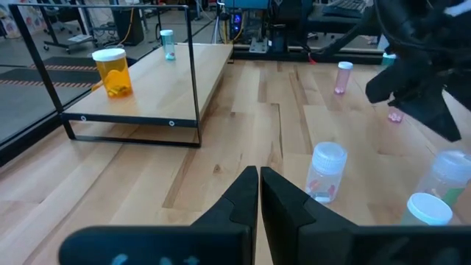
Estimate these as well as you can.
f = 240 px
* **offset from gripper axis to the white cap at [427, 207]:** Right: 5 inches, then down: 2 inches.
* **offset from gripper axis to the pink bottle at [342, 74]:** Right: 8 inches, then up: 0 inches.
* **the white cap at [427, 207] along-axis offset from fingertips:** 2 inches.
